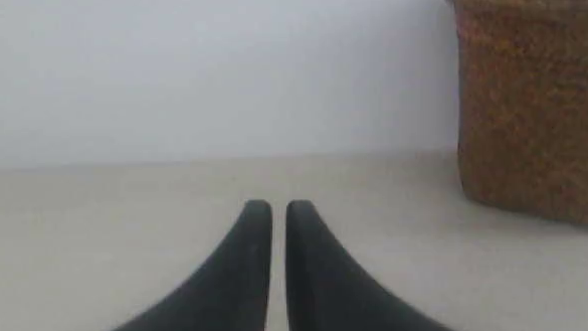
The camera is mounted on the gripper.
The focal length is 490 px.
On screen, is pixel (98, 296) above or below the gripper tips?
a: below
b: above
a: below
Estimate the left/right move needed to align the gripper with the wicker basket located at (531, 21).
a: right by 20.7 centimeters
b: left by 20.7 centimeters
a: right by 20.7 centimeters
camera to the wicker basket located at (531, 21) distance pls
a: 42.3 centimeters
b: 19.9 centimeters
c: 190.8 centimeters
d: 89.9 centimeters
a: 42.3 centimeters
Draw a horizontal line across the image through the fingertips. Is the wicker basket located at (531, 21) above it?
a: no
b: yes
b: yes
